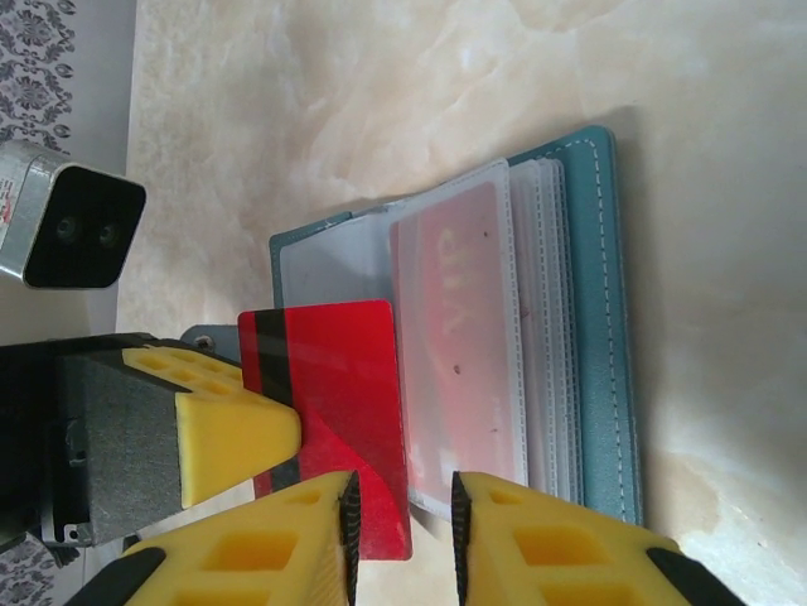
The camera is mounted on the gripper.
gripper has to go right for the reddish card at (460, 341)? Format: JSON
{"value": true}

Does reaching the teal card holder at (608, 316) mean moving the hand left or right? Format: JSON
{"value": "right"}

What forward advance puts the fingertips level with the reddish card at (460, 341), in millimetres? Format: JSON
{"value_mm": 48}

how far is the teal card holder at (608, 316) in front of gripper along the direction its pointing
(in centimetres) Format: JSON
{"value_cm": 3.2}

